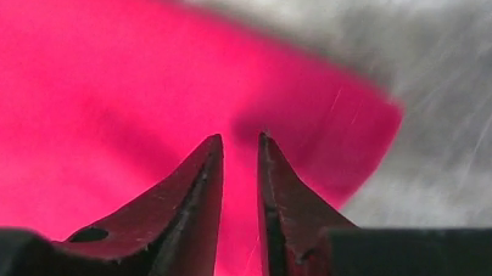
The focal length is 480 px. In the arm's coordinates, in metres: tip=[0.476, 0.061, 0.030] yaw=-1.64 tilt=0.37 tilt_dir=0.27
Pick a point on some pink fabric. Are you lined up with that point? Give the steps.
Pink fabric: at (33, 86)
Spot straight below the gripper: (245, 123)
Gap right in the picture ~ -0.074 m
Gap up in the picture ~ 0.009 m
Picture right, in the arm's axes = (cos(yaw), sin(yaw)) = (cos(-1.64), sin(-1.64)) = (-0.069, -0.998)
Picture up, in the arm's axes = (-sin(yaw), cos(yaw)) = (0.998, -0.069)
Move = gap right * picture right + gap up * picture up = -0.074 * (-0.069, -0.998) + 0.009 * (0.998, -0.069) = (0.014, 0.073) m
Goal = tip + move = (0.476, 0.061) + (0.014, 0.073) = (0.490, 0.134) m
Length of the move = sqrt(0.014**2 + 0.073**2) = 0.074 m
Lined up (within 0.02 m)? 0.074 >= 0.02, so no
